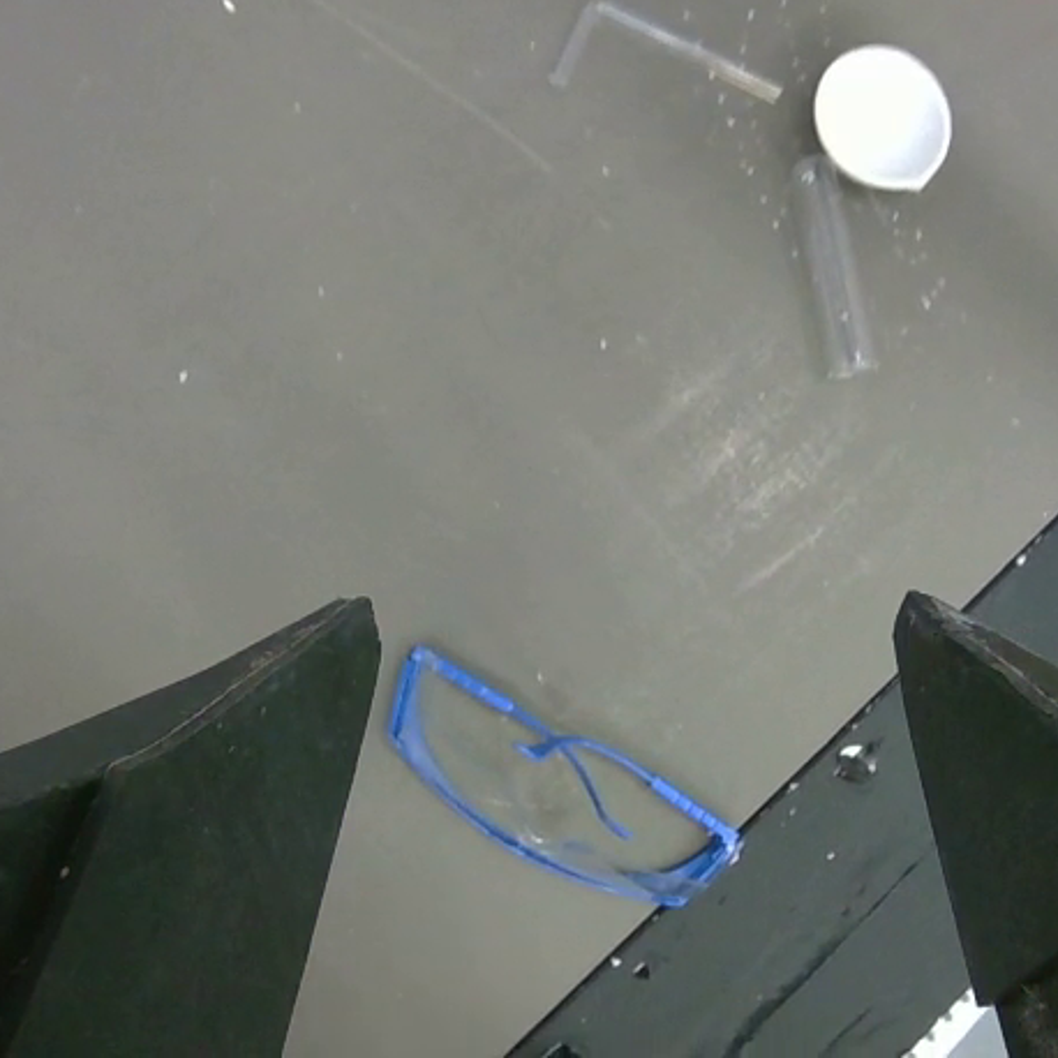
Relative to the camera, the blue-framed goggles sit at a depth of 0.362 meters.
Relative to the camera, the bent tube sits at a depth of 0.409 meters.
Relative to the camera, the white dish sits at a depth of 0.405 meters.
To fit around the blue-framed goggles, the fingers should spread 0.052 meters.
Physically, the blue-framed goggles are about 0.145 meters in length.
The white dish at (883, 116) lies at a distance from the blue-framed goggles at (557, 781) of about 0.324 meters.
